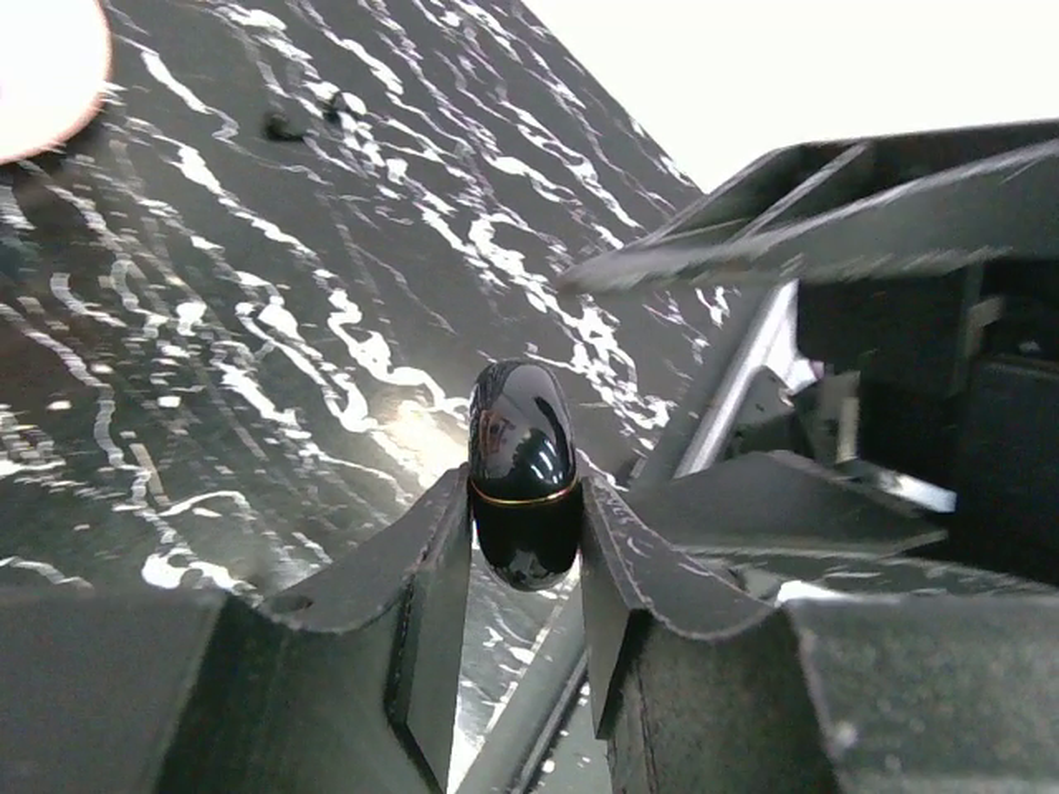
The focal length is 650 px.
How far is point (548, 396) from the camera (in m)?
0.137
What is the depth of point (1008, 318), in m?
0.147
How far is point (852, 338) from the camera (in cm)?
17.1
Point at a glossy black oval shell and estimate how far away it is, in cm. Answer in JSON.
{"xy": [523, 459], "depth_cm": 12.6}
